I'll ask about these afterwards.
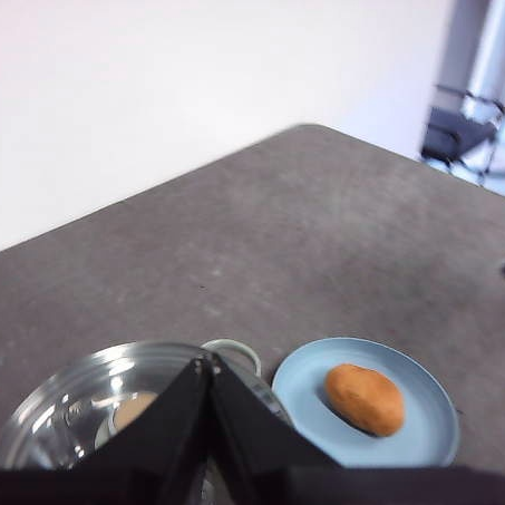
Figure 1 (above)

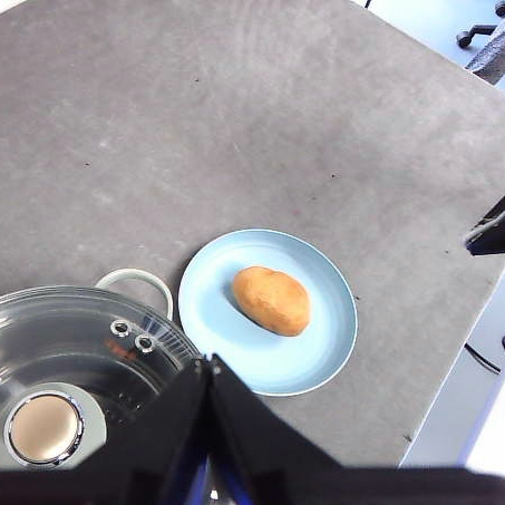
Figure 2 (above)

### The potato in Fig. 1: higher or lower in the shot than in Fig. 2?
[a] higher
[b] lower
b

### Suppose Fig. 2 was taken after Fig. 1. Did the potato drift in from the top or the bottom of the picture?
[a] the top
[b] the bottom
b

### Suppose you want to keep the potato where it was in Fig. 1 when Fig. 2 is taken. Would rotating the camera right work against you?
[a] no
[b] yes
b

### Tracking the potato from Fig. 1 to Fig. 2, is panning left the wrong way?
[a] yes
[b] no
b

